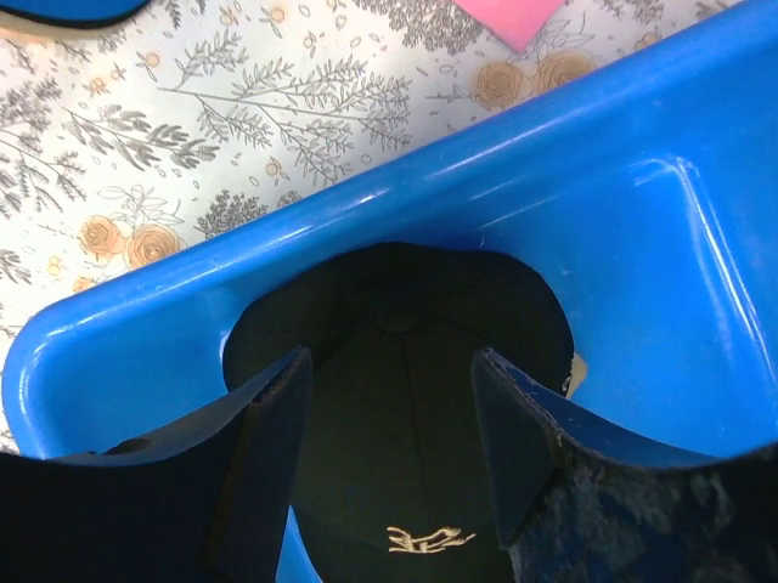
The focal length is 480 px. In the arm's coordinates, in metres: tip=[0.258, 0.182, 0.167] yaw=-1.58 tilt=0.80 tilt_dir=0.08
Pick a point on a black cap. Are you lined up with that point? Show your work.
Black cap: at (393, 318)
Where the gripper would land, going straight down: (404, 329)
Gap right in the image: about -0.005 m
Gap up in the image: about 0.005 m
Image right, in the arm's axes = (cos(yaw), sin(yaw)) = (cos(-1.58), sin(-1.58)) = (-0.009, -1.000)
Image up, in the arm's axes = (-sin(yaw), cos(yaw)) = (1.000, -0.009)
Move = gap right * image right + gap up * image up = -0.005 * (-0.009, -1.000) + 0.005 * (1.000, -0.009) = (0.005, 0.005) m
New position = tip + move = (0.258, 0.182) + (0.005, 0.005) = (0.263, 0.187) m
Length of the move = sqrt(0.005^2 + 0.005^2) = 0.007 m
Lined up (within 0.02 m)? 0.007 < 0.02, so yes
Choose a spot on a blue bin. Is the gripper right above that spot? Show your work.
Blue bin: at (627, 182)
Where the gripper would land, going straight down: (404, 329)
Gap right in the image: about 0.129 m
Gap up in the image: about 0.076 m
Image right, in the arm's axes = (cos(yaw), sin(yaw)) = (cos(-1.58), sin(-1.58)) = (-0.009, -1.000)
Image up, in the arm's axes = (-sin(yaw), cos(yaw)) = (1.000, -0.009)
Move = gap right * image right + gap up * image up = 0.129 * (-0.009, -1.000) + 0.076 * (1.000, -0.009) = (0.075, -0.130) m
New position = tip + move = (0.258, 0.182) + (0.075, -0.130) = (0.333, 0.052) m
Length of the move = sqrt(0.075^2 + (-0.130)^2) = 0.150 m
Lined up (within 0.02 m)? 0.150 >= 0.02, so no
